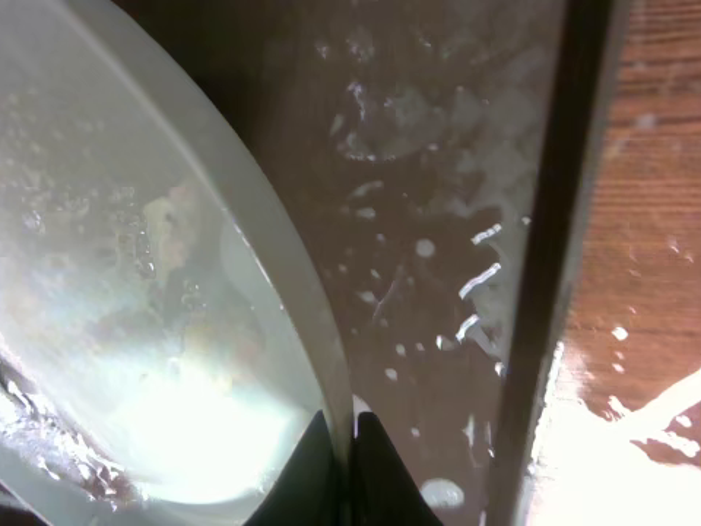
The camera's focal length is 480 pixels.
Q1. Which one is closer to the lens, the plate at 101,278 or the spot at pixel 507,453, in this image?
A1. plate at 101,278

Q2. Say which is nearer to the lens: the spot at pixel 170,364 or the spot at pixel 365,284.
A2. spot at pixel 170,364

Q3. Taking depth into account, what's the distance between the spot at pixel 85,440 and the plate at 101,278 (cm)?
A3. 5.3

